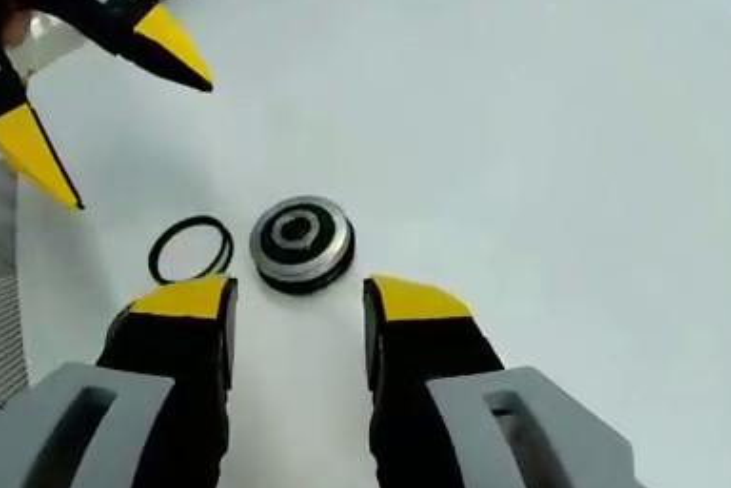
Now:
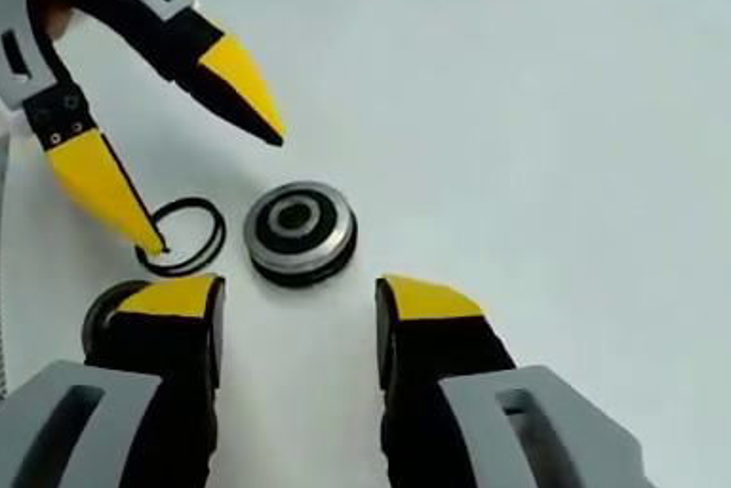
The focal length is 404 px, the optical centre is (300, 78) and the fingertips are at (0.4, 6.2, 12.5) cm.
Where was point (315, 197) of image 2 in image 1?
[314, 210]
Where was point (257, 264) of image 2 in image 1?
[263, 274]
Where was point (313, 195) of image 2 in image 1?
[312, 209]
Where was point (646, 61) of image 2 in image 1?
[632, 57]
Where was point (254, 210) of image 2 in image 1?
[258, 225]
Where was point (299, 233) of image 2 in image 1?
[301, 244]
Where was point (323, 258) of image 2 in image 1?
[324, 266]
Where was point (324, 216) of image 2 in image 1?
[323, 227]
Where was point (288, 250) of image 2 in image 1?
[291, 260]
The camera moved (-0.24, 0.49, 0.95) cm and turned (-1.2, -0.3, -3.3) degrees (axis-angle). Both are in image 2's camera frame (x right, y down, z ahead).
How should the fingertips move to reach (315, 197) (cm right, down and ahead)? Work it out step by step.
Same point in image 1: (314, 210)
Lens distortion: small
With the camera's turn undone = (314, 210) rotated by (1.2, 0.3, 3.3) degrees = (309, 201)
Disparity in x = 309 − 315 = -6 px, too small to triangulate
Depth ≈ 14.8 cm
Right of the camera = (x − centre x) × depth / focal length = (315 − 300) × 14.8 / 404 = 0.5 cm
Down from the camera = (y − centre y) × depth / focal length = (197 − 78) × 14.8 / 404 = 4.4 cm
From the fingertips = (right, down, depth) − fingertips = (0.5, 4.4, 14.8) − (0.4, 6.2, 12.5) = (0.1, -1.8, 2.3) cm
Between the fingers? no
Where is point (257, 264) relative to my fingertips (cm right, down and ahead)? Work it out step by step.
Same point in image 1: (263, 274)
Lens distortion: too large to triangulate
Depth ≈ 13.9 cm
Right of the camera ≈ -1.6 cm
Down from the camera ≈ 6.9 cm
From the fingertips = (right, down, depth) − fingertips = (-1.6, 6.9, 13.9) − (0.4, 6.2, 12.5) = (-2.0, 0.7, 1.4) cm
Between the fingers? maybe
